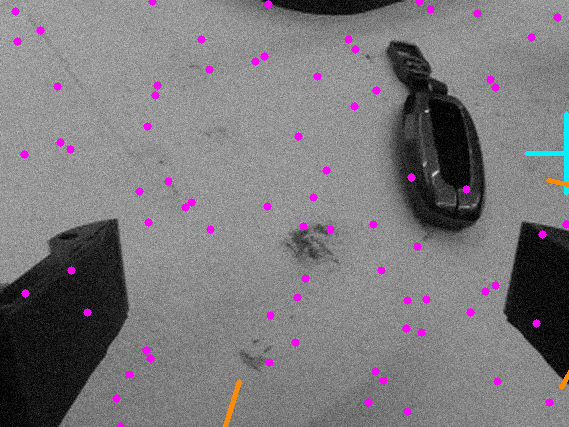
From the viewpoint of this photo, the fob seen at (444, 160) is 0.20 m away.
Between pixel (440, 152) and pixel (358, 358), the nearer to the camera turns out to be pixel (358, 358).
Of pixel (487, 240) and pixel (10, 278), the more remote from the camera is pixel (487, 240).
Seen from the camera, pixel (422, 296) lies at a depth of 0.17 m.
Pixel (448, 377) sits 0.15 m from the camera.
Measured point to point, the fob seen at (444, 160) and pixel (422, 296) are 0.07 m apart.
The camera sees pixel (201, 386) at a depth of 0.13 m.
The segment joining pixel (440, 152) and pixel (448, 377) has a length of 0.10 m.
